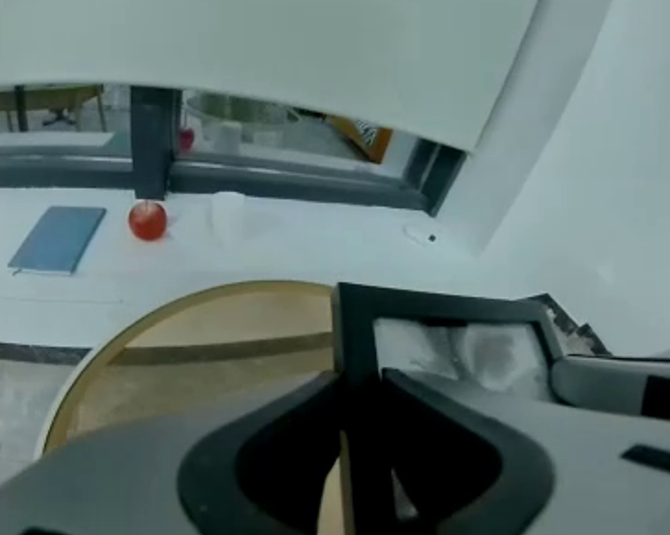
Input: Is pixel (x=349, y=342) set back farther from the camera than pixel (x=107, y=323)?
1) No
2) Yes
Output: 1) No
Input: Distance between pixel (x=421, y=213) and pixel (x=349, y=342) please
1) 0.945 m
2) 7.030 m
3) 1.845 m
4) 3.602 m
Output: 1) 0.945 m
Input: From the camera, how far is pixel (x=344, y=11)?
1) 0.424 m
2) 0.787 m
3) 1.461 m
Output: 1) 0.424 m
Input: distance from pixel (x=107, y=323) to pixel (x=296, y=207)?
1) 0.268 m
2) 0.559 m
3) 0.129 m
4) 0.062 m
Output: 2) 0.559 m
Input: In this image, is pixel (x=421, y=213) over 0.59 m away from the camera?
1) No
2) Yes
Output: 2) Yes
Input: Distance of pixel (x=122, y=198) from the lens?
1) 0.215 m
2) 0.606 m
3) 0.128 m
4) 0.361 m
Output: 2) 0.606 m
Input: I want the one farther from the camera, pixel (x=296, y=207) or pixel (x=139, y=290).
1) pixel (x=296, y=207)
2) pixel (x=139, y=290)
Output: 1) pixel (x=296, y=207)
Input: Between pixel (x=122, y=198) and pixel (x=344, y=11), how far is it?
1) 0.668 m
2) 3.011 m
3) 1.103 m
4) 1.823 m
Output: 1) 0.668 m
